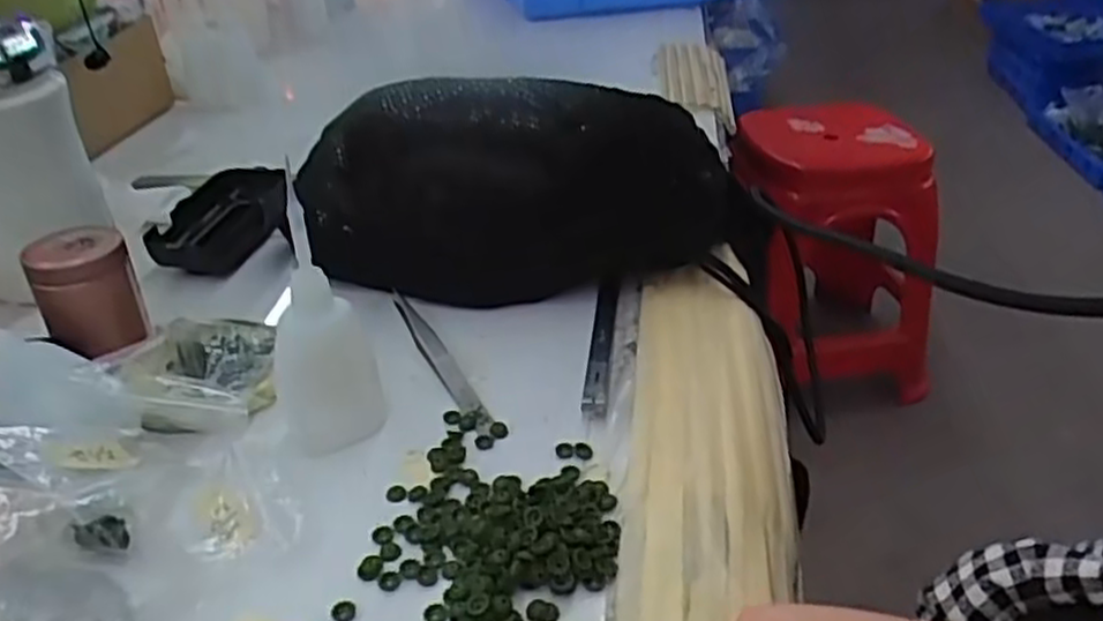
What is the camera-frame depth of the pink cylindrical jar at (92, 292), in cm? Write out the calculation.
Edges: (63, 229), (110, 353)
True size parallel to the image plane ≈ 6.5 cm
Apparent size = sqrt((110 - 63)^2 + (353 - 229)^2) = 133 px
Focal length ≈ 860 px
Depth = focal length * true size / apparent size = 860 * 6.5 / 133 = 42.0 cm
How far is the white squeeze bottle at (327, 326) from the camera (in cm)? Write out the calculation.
Edges: (286, 155), (386, 416)
True size parallel to the image plane ≈ 11.9 cm
Apparent size = sqrt((386 - 286)^2 + (416 - 155)^2) = 280 px
Depth = focal length * true size / apparent size = 860 * 11.9 / 280 = 36.5 cm
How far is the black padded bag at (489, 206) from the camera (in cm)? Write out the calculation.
Edges: (295, 190), (731, 190)
True size parallel to the image plane ≈ 24.2 cm
Apparent size = 731 - 295 = 436 px
Depth = focal length * true size / apparent size = 860 * 24.2 / 436 = 47.7 cm
